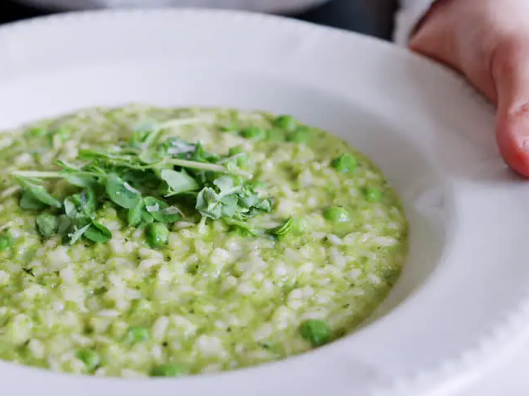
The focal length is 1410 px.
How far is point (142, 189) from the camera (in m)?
0.48
